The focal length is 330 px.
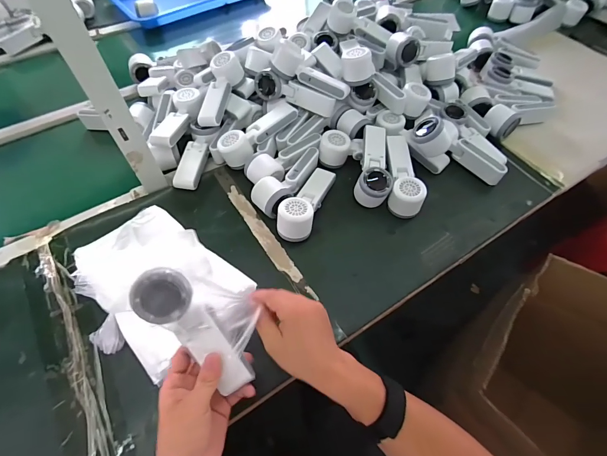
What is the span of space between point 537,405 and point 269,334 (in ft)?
3.621

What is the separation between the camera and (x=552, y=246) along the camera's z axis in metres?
1.113

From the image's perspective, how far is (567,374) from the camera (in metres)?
0.924

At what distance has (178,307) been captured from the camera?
334 mm

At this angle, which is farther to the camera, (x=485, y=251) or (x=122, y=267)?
(x=485, y=251)

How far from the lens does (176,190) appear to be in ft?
2.025

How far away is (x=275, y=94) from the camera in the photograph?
2.201 ft

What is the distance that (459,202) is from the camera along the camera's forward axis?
2.026ft

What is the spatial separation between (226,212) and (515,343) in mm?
992

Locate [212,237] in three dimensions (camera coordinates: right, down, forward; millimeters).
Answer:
(-155, 16, 564)

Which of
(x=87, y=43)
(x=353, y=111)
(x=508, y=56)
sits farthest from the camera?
(x=508, y=56)

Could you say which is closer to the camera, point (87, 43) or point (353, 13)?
point (87, 43)

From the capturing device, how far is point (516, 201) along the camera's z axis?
0.628 meters

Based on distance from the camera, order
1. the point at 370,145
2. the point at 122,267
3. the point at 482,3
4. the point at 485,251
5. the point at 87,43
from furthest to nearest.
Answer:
the point at 485,251 → the point at 482,3 → the point at 370,145 → the point at 122,267 → the point at 87,43

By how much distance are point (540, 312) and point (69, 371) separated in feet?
3.507

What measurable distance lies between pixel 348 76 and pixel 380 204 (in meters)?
0.269

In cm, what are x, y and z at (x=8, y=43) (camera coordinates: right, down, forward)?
(-80.5, -50.3, 90.2)

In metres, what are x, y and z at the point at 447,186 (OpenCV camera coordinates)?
(0.277, -0.079, 0.636)

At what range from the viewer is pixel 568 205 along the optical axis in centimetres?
103.6

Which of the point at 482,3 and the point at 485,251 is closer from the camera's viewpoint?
the point at 482,3

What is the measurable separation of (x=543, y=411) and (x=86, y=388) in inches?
48.67

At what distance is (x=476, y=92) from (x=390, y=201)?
358 millimetres

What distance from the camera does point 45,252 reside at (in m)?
0.549
